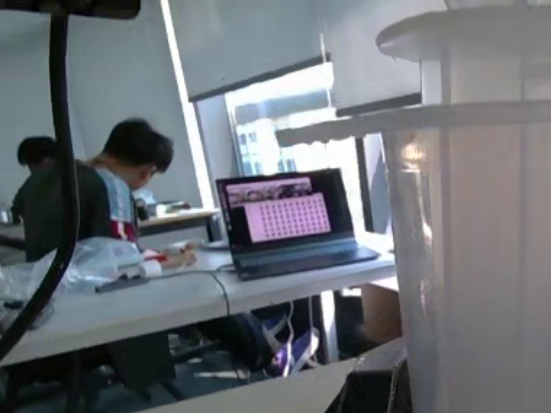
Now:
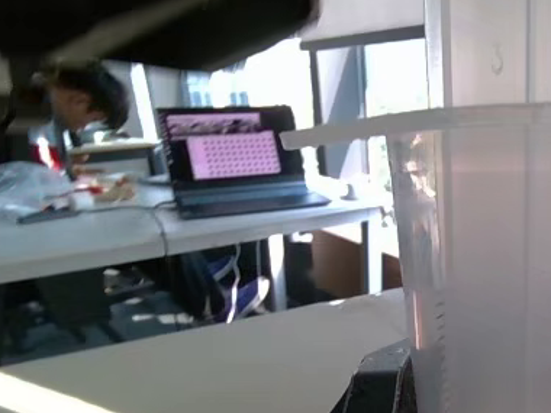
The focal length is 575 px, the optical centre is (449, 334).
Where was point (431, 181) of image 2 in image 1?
moved
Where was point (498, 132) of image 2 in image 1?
moved
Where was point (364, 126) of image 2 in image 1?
on the gripper
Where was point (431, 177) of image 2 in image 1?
moved
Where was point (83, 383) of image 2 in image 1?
out of view
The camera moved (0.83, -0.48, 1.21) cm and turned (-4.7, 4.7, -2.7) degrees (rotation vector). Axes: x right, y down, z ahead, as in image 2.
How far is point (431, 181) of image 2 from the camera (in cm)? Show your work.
Match in image 1: it moved, so can't triangulate
Depth by eye ~ 7.4 cm
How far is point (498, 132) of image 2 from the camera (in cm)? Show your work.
Match in image 1: it moved, so can't triangulate
Depth by eye ~ 6.8 cm
